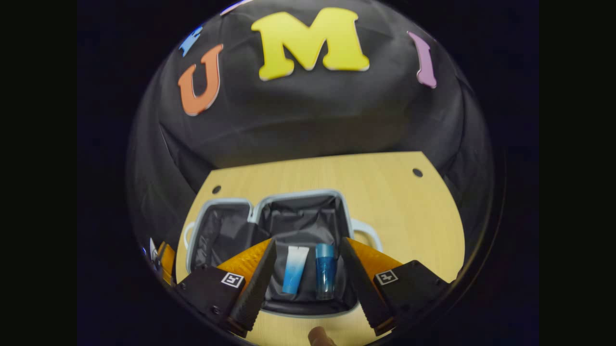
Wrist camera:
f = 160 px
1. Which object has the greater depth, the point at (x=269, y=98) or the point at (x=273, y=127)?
The point at (x=273, y=127) is farther.
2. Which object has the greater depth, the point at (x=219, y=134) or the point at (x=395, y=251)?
The point at (x=219, y=134) is farther.
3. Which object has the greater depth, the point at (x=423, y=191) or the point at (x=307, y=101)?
The point at (x=307, y=101) is farther.
